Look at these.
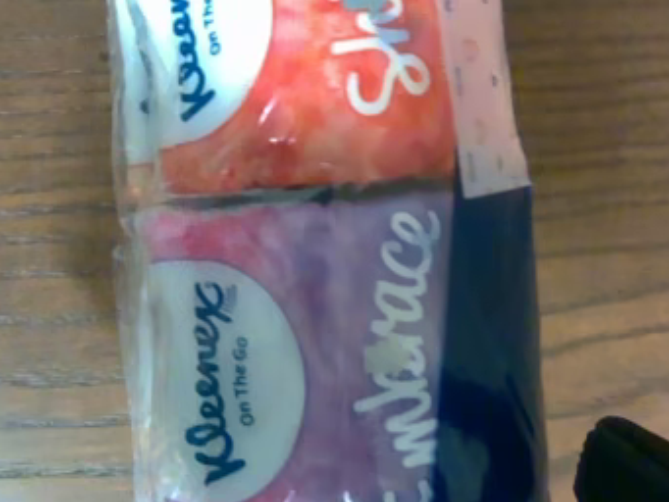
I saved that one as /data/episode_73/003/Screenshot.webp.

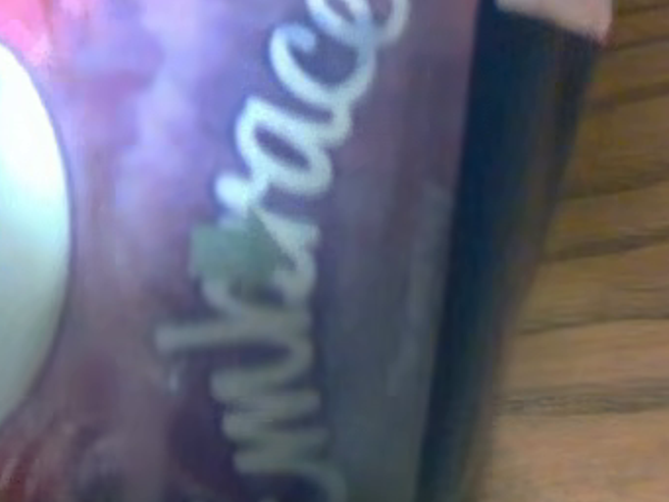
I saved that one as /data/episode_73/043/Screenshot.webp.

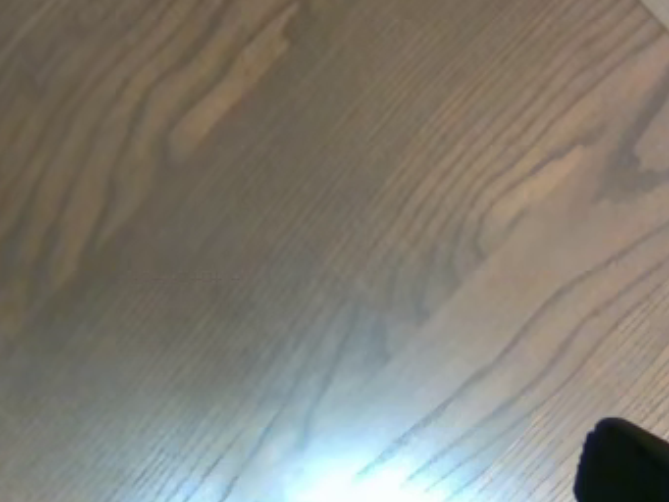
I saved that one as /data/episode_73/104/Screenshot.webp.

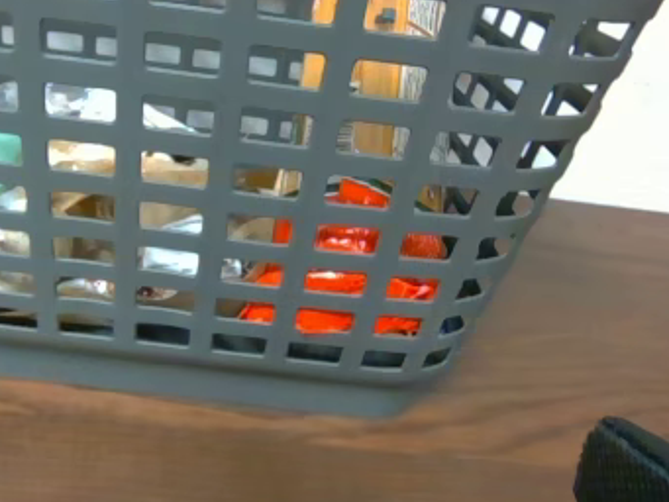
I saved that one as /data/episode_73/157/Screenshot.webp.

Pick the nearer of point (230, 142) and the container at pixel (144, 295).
Point (230, 142), by the look of it.
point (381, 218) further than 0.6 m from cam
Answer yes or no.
No
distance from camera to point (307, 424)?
Roughly 0.336 m.
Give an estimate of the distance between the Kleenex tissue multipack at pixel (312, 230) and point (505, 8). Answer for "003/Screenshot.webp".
About 0.109 m.
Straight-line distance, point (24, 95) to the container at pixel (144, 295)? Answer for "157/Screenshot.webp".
Close to 0.109 m.
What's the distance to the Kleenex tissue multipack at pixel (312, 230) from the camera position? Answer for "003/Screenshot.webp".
About 0.090 m from the camera.
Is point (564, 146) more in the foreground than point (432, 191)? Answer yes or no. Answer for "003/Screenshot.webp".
No
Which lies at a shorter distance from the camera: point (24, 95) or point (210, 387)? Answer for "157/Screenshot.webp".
Point (24, 95) is nearer the lens.
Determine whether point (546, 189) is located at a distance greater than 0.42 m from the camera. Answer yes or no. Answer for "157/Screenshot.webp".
No
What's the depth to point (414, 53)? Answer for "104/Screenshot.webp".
Around 0.406 m.
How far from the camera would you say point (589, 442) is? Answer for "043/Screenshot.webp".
The camera is 0.127 m from point (589, 442).
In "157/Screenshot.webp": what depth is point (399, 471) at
0.324 m or so.
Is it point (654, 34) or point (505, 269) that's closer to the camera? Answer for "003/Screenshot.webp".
That's point (505, 269).
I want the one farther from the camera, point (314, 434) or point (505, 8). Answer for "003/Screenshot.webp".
Probably point (505, 8).
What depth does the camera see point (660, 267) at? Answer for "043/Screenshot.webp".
Around 0.125 m.
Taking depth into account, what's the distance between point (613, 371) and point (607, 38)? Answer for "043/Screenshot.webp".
About 0.060 m, straight-line.
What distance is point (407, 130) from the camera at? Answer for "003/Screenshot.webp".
0.093 m.
